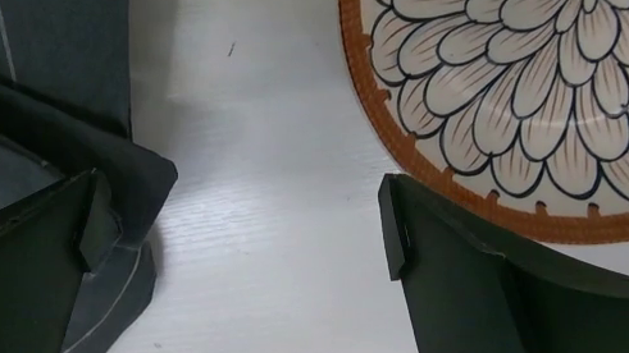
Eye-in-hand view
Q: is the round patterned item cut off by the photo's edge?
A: Yes, it runs out of frame at the top right.
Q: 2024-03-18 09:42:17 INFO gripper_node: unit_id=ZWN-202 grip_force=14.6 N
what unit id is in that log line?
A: ZWN-202
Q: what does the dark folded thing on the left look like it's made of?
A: It looks like fabric.
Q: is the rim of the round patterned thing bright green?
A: No, it's orange-brown.
Q: How far is it from the fingertips to the flower-pattern plate at column 519, row 8? Report lengths in mm.
A: Approx. 142 mm.
